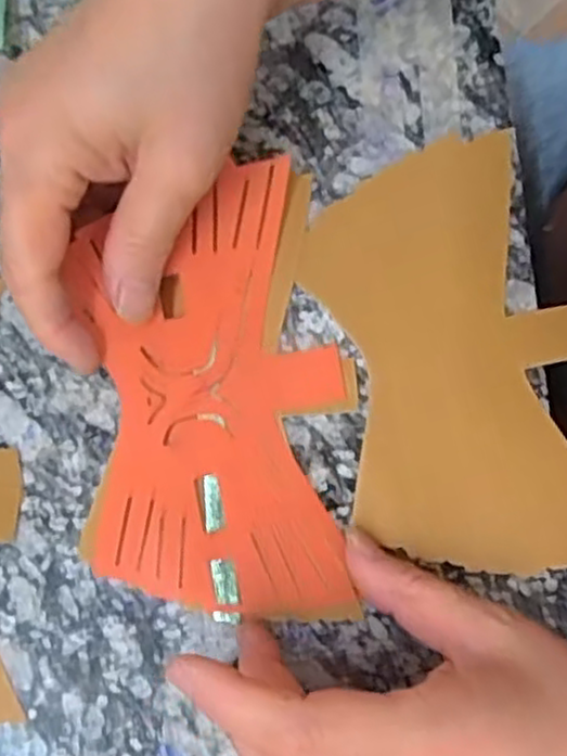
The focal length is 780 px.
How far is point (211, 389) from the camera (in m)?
0.28
